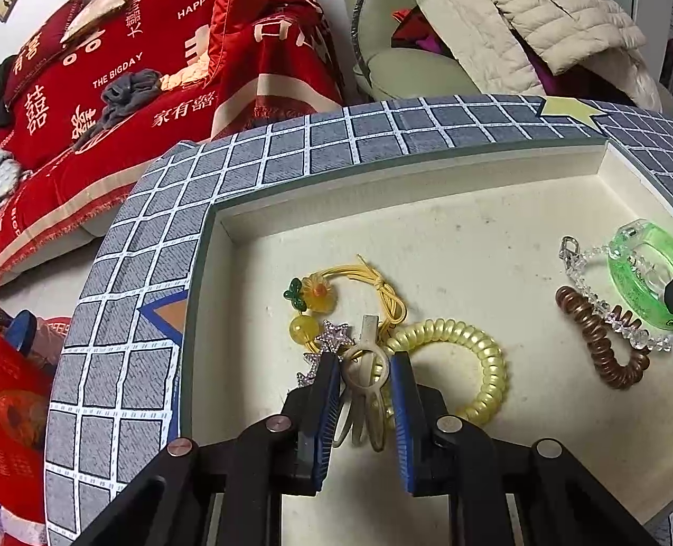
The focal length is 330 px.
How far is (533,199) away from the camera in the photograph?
18.2cm

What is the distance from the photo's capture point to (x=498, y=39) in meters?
0.416

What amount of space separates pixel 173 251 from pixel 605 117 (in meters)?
0.460

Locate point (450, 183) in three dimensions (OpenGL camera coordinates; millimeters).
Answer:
(70, 56, -188)

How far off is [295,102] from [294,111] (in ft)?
0.080

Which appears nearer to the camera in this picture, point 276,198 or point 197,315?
point 197,315

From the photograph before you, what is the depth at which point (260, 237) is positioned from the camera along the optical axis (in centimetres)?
19.7

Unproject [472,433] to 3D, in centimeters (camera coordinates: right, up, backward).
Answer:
(3.4, -4.1, -7.0)

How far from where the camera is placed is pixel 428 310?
0.147m

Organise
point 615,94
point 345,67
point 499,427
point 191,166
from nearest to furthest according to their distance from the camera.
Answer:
point 499,427 → point 191,166 → point 615,94 → point 345,67

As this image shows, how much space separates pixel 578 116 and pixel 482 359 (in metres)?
0.318

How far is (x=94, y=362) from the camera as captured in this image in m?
0.164

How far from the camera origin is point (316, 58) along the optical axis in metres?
0.643

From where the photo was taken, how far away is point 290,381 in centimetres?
13.9

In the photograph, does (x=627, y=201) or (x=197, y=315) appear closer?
(x=197, y=315)

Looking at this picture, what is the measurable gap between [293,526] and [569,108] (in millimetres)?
430

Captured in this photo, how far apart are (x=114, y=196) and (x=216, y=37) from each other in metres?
0.578

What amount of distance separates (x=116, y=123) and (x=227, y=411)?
116.4 cm

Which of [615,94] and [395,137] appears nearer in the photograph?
[395,137]

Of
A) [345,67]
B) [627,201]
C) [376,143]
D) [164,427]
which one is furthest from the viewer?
[345,67]

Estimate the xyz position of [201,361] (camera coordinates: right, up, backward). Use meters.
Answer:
(-0.058, -0.037, -0.127)

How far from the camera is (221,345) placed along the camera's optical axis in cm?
14.6

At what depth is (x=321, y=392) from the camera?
9.5 centimetres
